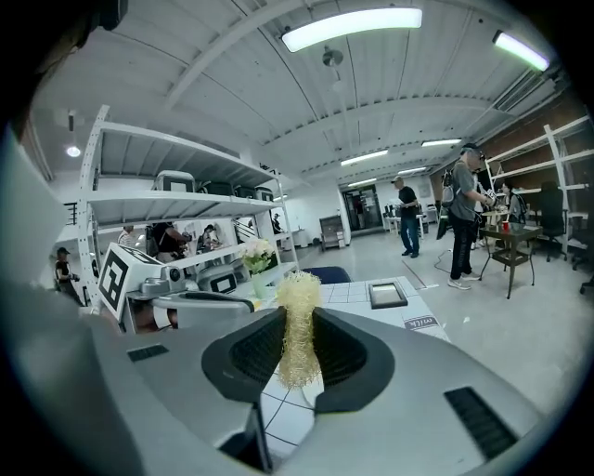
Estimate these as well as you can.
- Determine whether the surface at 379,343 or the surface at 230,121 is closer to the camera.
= surface at 379,343
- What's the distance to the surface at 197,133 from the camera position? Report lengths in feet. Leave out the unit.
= 4.6
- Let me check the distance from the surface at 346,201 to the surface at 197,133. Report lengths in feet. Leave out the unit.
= 15.1
